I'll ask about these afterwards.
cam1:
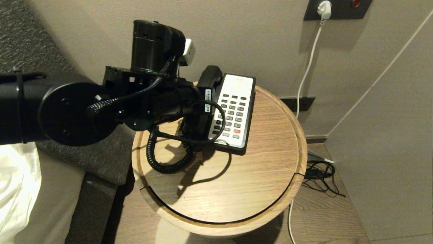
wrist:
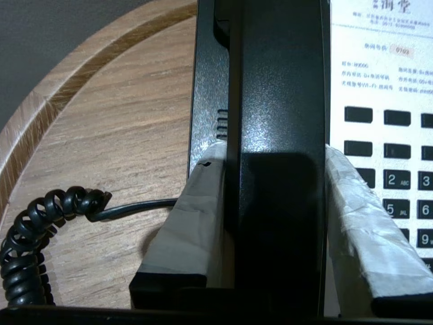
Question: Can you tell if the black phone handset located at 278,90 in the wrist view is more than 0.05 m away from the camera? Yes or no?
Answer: Yes

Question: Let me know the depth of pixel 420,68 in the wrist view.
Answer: Estimated at 0.159 m.

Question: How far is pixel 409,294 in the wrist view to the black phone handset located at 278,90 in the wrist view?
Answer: Close to 0.072 m.

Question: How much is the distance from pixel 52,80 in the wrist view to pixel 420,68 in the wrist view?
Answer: About 0.219 m apart.

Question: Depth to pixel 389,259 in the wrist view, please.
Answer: 0.059 m or so.

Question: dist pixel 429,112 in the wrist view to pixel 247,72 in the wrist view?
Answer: It's about 0.124 m.

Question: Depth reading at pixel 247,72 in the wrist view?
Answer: Pixel 247,72 in the wrist view sits about 0.103 m away.

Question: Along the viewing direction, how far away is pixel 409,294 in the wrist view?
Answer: Close to 0.051 m.

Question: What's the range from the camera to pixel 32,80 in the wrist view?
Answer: Looks like 0.428 m.

